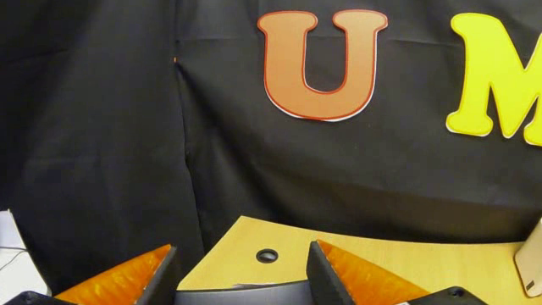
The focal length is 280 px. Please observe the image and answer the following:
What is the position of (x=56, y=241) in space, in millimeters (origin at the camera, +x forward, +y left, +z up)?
(597, 656, -331)

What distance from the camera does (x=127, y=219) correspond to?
2.508 feet

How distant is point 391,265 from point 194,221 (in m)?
0.706

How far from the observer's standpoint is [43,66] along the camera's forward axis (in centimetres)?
45.9

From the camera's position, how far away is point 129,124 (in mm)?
690

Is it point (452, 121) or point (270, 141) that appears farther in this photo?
point (270, 141)

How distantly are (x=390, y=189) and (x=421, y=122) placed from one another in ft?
0.623

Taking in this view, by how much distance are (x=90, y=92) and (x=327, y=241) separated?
767 mm

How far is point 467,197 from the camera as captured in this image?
49.4 centimetres

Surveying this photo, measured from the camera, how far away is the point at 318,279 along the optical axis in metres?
0.131

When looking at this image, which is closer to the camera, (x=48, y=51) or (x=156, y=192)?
(x=48, y=51)

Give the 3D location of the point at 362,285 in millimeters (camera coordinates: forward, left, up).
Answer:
(102, -42, -67)

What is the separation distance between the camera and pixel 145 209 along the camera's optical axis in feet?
2.631

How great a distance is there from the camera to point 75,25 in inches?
18.91

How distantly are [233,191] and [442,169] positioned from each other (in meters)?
0.597

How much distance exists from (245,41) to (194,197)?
623 millimetres

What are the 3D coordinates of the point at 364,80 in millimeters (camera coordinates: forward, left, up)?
(550, -209, 175)

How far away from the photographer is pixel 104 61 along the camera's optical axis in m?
0.579

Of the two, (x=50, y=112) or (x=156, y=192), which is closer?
(x=50, y=112)

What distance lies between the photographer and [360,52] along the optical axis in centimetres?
53.1

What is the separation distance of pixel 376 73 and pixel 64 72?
0.758 meters
